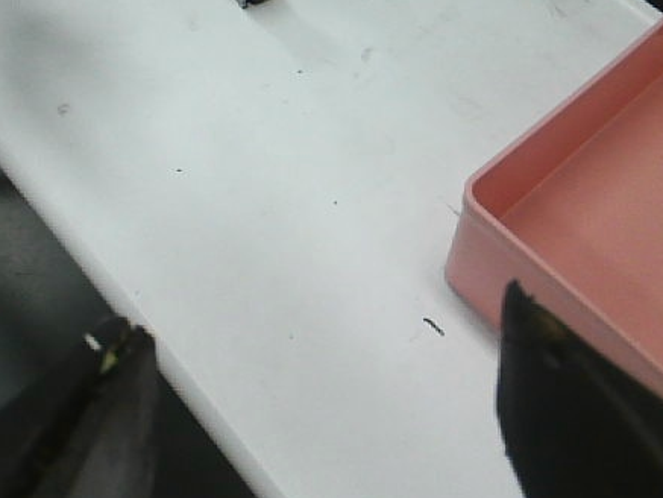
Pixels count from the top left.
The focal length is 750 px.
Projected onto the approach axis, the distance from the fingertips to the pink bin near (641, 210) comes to 35.9 centimetres.
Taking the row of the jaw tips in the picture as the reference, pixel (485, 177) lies above it.
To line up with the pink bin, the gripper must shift right.
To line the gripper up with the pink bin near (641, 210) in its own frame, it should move 21.5 centimetres right and 13.4 centimetres down.
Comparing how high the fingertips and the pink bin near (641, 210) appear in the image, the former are lower.
